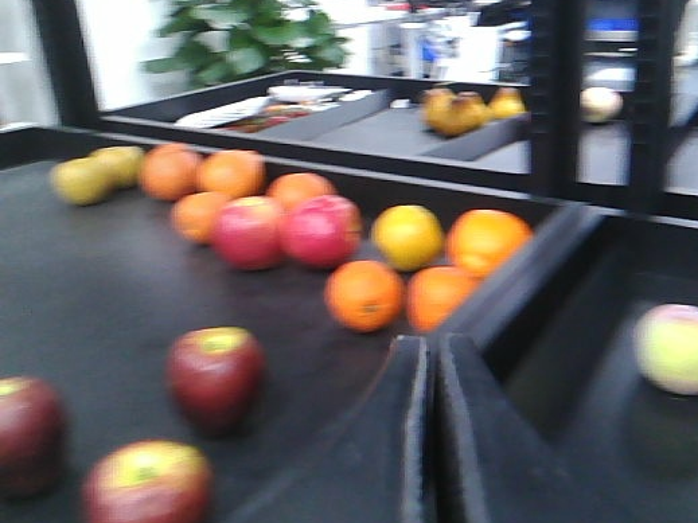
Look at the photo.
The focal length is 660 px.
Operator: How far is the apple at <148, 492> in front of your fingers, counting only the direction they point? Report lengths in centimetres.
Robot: 20.7 centimetres from the fingertips.
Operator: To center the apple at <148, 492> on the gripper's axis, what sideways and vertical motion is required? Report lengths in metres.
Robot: It's 0.160 metres left and 0.217 metres down.
